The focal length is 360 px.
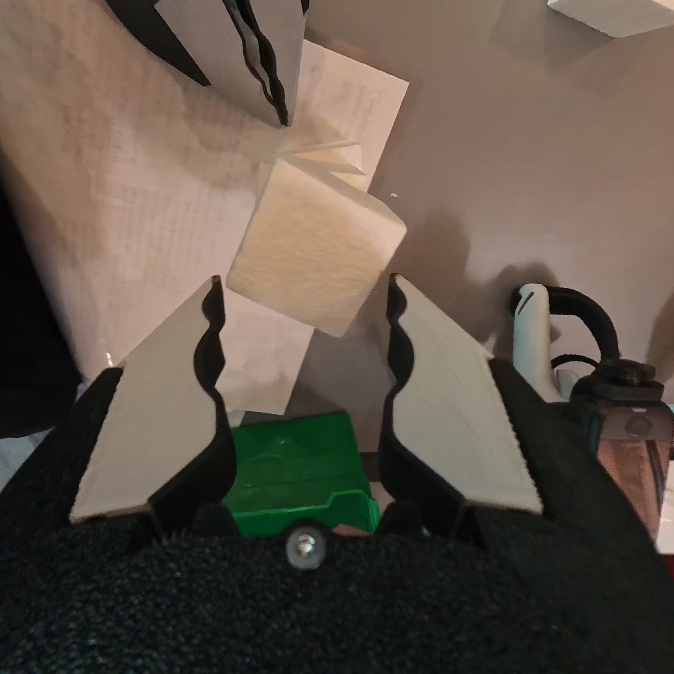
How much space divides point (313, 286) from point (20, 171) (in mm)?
233

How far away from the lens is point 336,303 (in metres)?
0.14

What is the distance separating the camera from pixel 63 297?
0.26 meters

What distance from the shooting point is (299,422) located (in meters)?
0.35

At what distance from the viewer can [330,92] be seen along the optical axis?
220 millimetres

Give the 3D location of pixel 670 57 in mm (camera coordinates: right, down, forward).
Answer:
(201, -171, 228)

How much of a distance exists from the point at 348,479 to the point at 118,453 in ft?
0.80

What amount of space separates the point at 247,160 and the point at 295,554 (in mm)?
240

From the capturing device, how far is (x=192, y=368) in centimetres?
8.7

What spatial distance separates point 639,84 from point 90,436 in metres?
0.34

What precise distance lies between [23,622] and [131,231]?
0.827 feet

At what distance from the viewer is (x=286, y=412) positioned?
0.36 m

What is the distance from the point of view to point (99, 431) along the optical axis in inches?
2.77

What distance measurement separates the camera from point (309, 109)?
0.22 metres

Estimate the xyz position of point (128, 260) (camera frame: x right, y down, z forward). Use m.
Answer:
(-0.156, -0.058, 0.255)

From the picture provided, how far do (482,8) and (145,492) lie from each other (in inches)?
11.24

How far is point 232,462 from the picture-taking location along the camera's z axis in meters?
0.07

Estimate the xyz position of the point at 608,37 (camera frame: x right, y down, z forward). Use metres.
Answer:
(0.160, -0.179, 0.219)
